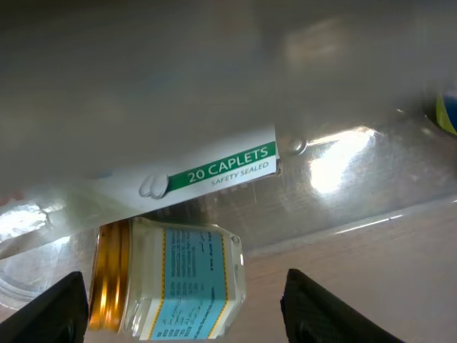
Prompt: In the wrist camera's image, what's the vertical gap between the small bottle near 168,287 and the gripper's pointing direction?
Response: The small bottle near 168,287 is 0.4 cm down.

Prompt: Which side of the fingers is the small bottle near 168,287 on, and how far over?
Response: Roughly 0.6 cm to the left for the small bottle near 168,287.

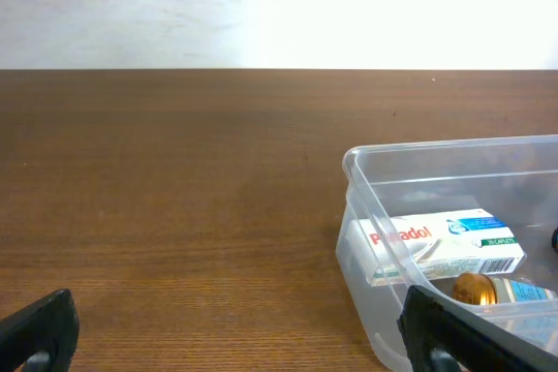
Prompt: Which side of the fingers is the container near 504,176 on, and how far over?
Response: Roughly 21.7 cm to the right for the container near 504,176.

